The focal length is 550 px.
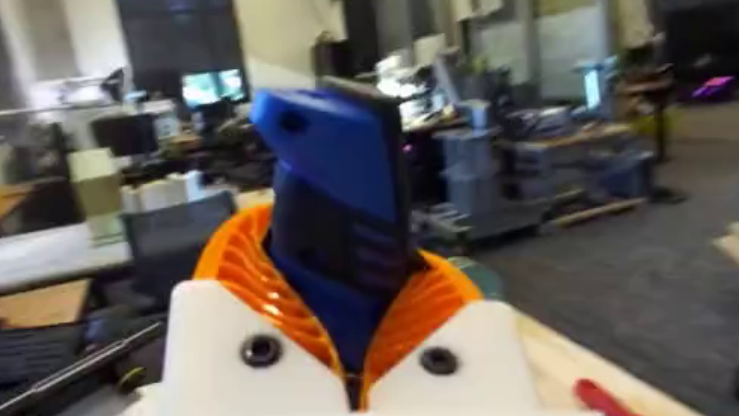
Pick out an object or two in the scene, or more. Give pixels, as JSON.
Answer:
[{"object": "screwdriver", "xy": [610, 406]}]

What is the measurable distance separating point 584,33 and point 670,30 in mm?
904

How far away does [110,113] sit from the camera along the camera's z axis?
4.757m

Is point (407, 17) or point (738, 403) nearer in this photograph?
point (738, 403)

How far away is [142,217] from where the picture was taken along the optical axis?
6.597ft

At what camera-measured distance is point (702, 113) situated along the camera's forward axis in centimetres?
567.5

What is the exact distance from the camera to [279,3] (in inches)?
235.73

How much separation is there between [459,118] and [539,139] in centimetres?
65.0

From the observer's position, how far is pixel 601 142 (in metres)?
4.446

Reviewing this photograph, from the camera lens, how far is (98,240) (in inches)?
96.08

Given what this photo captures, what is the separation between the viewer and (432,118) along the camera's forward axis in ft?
14.107

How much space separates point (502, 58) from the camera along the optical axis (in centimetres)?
540.7

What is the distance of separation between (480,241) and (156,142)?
281.4 centimetres

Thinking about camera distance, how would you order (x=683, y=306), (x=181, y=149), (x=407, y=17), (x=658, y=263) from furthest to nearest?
1. (x=407, y=17)
2. (x=181, y=149)
3. (x=658, y=263)
4. (x=683, y=306)

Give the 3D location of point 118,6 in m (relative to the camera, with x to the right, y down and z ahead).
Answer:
(-2.451, -1.967, 5.272)

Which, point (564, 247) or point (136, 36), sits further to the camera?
point (136, 36)

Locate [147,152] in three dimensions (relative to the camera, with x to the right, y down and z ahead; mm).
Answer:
(-1879, -465, 4581)

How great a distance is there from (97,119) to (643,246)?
420.9cm
